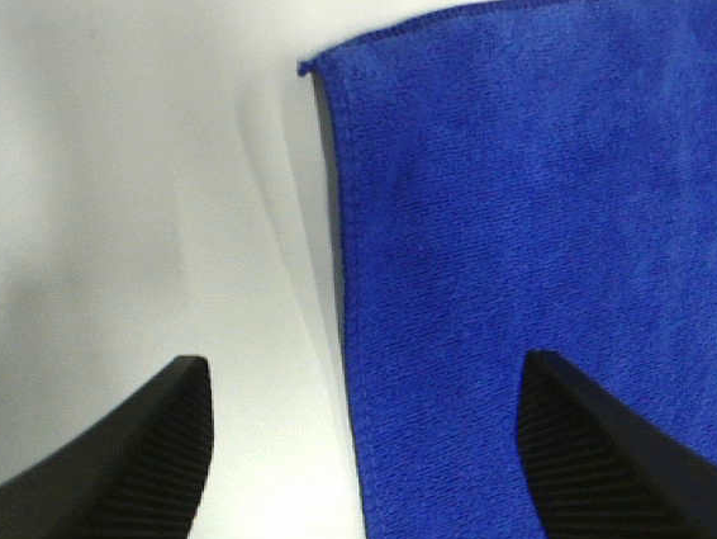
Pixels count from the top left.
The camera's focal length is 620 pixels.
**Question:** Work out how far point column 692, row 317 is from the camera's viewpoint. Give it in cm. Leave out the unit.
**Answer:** 22.5

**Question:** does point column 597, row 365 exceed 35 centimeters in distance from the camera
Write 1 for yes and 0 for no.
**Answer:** 0

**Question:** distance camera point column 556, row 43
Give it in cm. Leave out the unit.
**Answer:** 18.8

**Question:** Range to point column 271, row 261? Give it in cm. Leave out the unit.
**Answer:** 16.4

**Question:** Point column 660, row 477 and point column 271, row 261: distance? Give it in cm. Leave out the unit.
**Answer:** 10.8

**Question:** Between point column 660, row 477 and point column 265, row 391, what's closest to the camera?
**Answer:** point column 660, row 477

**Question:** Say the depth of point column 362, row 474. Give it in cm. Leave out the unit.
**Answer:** 18.0

